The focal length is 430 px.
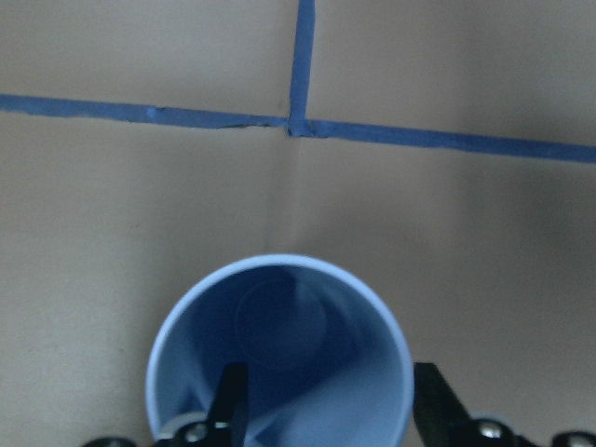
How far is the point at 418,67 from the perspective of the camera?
24.2 centimetres

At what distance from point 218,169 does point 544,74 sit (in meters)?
0.192

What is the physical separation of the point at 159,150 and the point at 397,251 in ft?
0.464

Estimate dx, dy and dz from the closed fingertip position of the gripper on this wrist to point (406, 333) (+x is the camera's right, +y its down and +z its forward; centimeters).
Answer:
(4.5, 0.3, 7.6)

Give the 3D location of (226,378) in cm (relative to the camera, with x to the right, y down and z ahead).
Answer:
(-2.4, 5.0, 13.9)

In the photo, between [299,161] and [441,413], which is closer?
[441,413]

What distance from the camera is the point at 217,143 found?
23.6cm

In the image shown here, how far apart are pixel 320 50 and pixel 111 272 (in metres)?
0.167

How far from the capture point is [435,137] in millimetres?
240

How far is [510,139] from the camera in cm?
24.2

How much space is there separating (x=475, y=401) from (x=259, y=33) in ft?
0.772

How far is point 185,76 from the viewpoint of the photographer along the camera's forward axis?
0.776ft

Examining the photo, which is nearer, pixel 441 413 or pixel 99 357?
pixel 441 413

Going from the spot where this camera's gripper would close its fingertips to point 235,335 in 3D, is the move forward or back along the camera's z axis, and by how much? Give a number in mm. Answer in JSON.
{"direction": "forward", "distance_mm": 65}

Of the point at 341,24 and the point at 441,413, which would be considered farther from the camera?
the point at 341,24

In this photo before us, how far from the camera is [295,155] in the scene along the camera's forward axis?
23.7cm

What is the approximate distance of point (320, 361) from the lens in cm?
22.2

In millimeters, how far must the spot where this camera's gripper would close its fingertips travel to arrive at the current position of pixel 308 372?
65

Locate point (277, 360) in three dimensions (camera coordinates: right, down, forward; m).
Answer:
(-0.013, 0.073, 0.228)

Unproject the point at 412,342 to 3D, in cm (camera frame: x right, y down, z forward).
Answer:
(6.0, 6.6, 23.7)

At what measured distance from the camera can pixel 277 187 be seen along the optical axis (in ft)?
0.775

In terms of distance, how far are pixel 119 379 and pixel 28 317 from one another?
5.9cm

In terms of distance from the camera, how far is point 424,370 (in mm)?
146

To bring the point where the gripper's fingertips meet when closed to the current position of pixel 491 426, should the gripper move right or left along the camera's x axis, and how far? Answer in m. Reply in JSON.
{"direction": "right", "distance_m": 0.036}

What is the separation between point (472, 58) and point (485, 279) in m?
0.125
